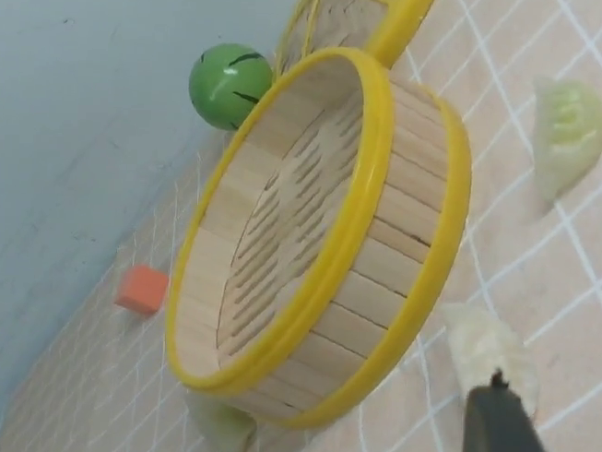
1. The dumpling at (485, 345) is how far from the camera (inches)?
13.9 inches
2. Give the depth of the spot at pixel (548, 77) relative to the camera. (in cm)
39.1 centimeters
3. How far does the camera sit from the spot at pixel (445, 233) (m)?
0.425 meters
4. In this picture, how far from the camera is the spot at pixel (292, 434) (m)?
0.490 meters
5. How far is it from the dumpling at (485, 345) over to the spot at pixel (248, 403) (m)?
0.154 meters
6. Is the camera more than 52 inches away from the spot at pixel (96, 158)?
no
